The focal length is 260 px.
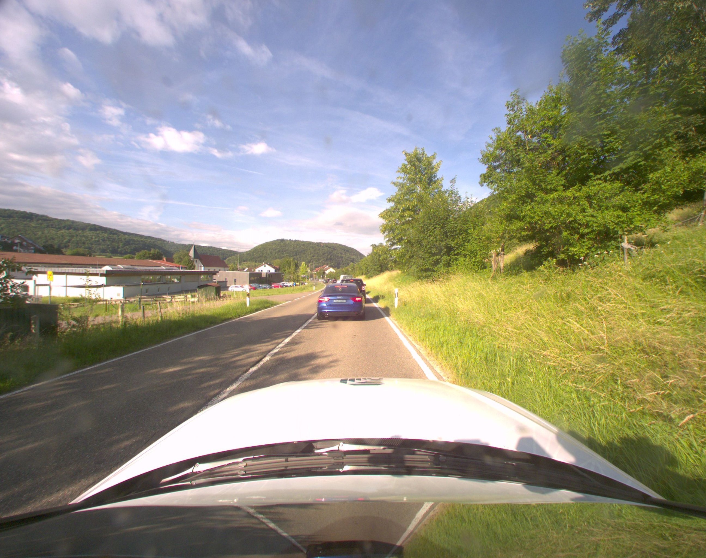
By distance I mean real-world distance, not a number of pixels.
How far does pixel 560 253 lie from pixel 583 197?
1914 millimetres

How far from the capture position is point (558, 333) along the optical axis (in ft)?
16.7

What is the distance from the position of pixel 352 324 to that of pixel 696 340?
720cm

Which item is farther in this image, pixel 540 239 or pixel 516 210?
pixel 540 239

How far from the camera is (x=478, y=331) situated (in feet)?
22.4

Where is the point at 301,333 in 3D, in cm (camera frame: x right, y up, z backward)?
(-159, -158, -749)

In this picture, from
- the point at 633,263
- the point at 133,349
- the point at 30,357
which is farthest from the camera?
the point at 633,263

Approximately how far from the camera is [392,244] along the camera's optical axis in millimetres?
30258

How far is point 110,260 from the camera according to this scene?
69455 millimetres

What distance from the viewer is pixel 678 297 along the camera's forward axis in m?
4.37

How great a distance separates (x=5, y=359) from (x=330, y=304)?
697 cm

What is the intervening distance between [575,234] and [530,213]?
2.15m

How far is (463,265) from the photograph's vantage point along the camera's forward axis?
60.3ft

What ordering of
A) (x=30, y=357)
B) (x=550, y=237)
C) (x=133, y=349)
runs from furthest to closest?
(x=550, y=237) > (x=133, y=349) > (x=30, y=357)

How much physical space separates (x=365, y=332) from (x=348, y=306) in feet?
5.90

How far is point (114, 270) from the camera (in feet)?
148

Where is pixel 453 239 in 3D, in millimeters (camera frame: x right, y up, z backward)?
(7087, 2741, -19520)

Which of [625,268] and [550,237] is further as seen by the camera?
[550,237]

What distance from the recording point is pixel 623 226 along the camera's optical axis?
7177mm

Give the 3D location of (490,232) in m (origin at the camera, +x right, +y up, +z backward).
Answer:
(5.31, 1.78, -10.59)

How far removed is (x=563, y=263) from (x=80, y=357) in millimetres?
13468

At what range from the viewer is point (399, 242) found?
87.9 feet
